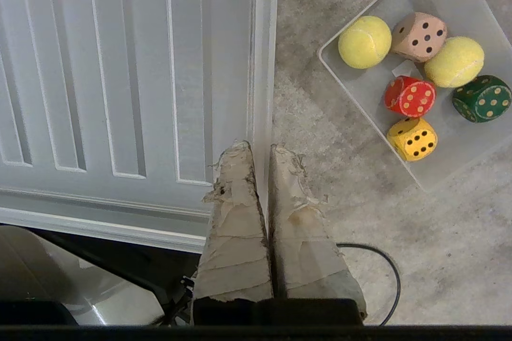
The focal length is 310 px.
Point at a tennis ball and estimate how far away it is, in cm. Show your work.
Position in the image: (366, 39)
Endpoints: (350, 25), (381, 61)
Size in pixels = sqrt((381 - 350)^2 + (61 - 25)^2) = 48 px
Physical size ≈ 6.0 cm
Distance from the camera = focal length * physical size / size in pixels = 310 * 6.0 / 48 = 38.8 cm
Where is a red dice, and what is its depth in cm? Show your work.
Position in the image: (410, 95)
Endpoints: (386, 90), (432, 103)
Size in pixels = sqrt((432 - 386)^2 + (103 - 90)^2) = 48 px
Physical size ≈ 6.2 cm
Distance from the camera = focal length * physical size / size in pixels = 310 * 6.2 / 48 = 40.0 cm
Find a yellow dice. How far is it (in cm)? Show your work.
Position in the image: (412, 135)
Endpoints: (400, 121), (427, 155)
Size in pixels = sqrt((427 - 400)^2 + (155 - 121)^2) = 43 px
Physical size ≈ 6.1 cm
Distance from the camera = focal length * physical size / size in pixels = 310 * 6.1 / 43 = 44.0 cm
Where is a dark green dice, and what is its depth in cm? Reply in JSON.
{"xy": [481, 98], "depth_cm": 39.9}
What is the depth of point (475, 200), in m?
0.514
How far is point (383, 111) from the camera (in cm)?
46.0
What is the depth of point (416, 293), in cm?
59.9
